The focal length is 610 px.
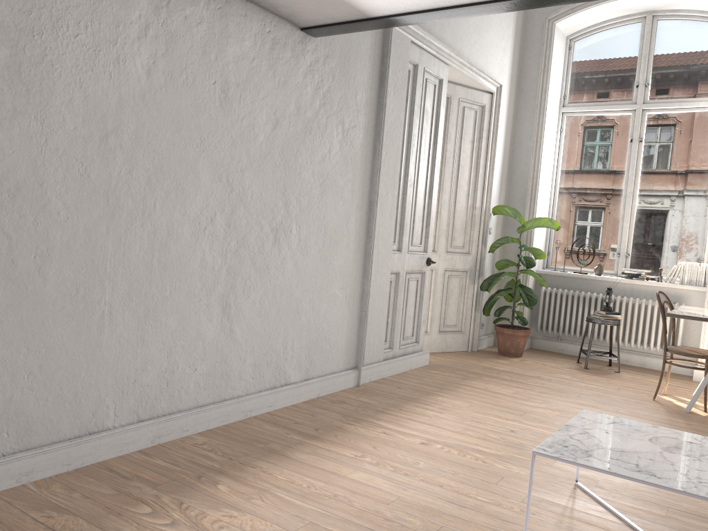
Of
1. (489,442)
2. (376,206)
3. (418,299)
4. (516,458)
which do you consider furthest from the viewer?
(418,299)

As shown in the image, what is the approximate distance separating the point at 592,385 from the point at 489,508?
3161 millimetres

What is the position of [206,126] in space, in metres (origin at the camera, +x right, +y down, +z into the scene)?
(-0.80, -0.79, 3.33)

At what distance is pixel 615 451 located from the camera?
2.53 metres

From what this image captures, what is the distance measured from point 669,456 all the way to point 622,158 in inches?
206

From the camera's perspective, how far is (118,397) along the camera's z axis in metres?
3.05

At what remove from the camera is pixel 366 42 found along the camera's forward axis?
451 centimetres

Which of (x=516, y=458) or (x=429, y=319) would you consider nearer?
(x=516, y=458)

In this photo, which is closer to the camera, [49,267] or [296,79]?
[49,267]

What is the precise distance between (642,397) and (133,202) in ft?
14.6

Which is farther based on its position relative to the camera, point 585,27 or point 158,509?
point 585,27

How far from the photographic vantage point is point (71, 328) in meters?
2.80

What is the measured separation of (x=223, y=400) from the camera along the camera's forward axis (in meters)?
3.66

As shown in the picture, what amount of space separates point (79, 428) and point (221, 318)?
38.6 inches

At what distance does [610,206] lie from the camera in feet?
23.3

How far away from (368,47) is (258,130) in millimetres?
1367

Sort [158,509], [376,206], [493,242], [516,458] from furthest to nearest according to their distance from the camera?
[493,242], [376,206], [516,458], [158,509]

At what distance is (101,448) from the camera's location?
2.96m

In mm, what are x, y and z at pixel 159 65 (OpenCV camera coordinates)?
(-966, -1020, 3043)

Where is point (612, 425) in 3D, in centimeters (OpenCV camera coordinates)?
(123, 74, 291)

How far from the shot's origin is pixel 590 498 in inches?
119

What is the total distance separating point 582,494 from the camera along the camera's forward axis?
3.05 metres

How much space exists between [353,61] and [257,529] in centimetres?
322
